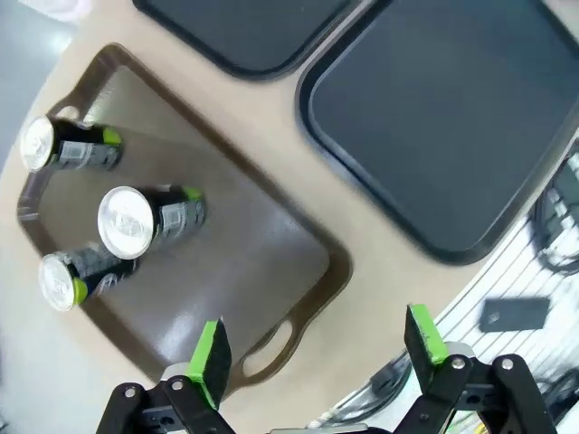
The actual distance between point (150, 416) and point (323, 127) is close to 28.7 centimeters.
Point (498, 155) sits 29.7 centimeters from the camera.
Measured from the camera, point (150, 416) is 8.9 centimeters away.
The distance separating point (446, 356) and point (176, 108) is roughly 33.8 centimeters.
